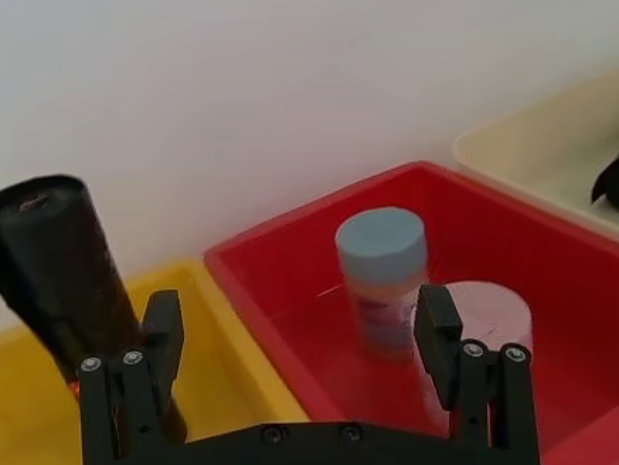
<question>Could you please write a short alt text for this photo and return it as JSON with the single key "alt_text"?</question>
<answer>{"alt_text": "Black gripper fingers in front of colourful open bins holding a few cylindrical items, against a pale wall"}</answer>
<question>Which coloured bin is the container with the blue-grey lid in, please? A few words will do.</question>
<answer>In the red bin</answer>
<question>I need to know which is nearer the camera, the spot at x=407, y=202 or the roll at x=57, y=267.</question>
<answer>the roll at x=57, y=267</answer>
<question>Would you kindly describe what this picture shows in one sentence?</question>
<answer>A black two-fingered gripper is seen in front of yellow, red and cream bins, with a dark cylindrical object at the left and two pale-topped cylindrical items in the middle bin.</answer>
